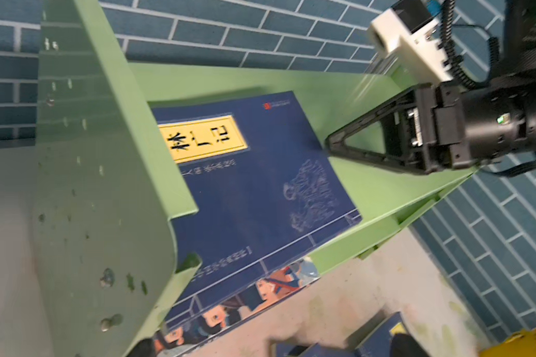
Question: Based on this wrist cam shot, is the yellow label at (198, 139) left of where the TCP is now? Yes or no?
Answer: yes

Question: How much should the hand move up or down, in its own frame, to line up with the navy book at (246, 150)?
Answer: 3.5 cm down

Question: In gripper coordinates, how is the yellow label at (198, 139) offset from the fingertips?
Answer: 5.2 cm left, 2.0 cm down, 17.0 cm forward

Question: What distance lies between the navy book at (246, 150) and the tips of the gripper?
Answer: 18.6 cm

